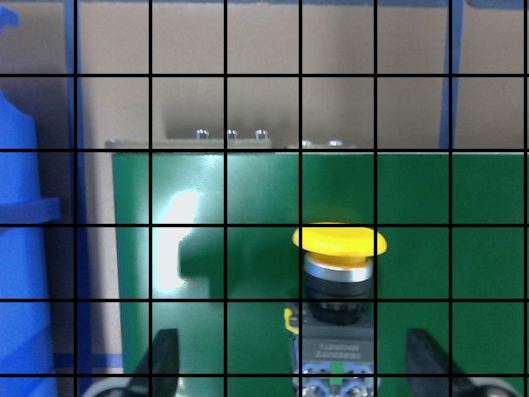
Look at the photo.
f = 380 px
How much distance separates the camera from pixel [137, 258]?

roughly 186 mm

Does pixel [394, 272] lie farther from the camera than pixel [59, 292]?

nope

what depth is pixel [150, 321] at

roughly 190 mm

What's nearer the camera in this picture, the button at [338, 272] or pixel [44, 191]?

the button at [338, 272]

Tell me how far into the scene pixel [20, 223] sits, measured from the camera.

roughly 208 mm

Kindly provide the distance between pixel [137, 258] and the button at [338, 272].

roughly 96 mm

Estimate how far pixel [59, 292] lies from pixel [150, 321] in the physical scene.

roughly 107 mm

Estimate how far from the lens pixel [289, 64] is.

roughly 242 mm

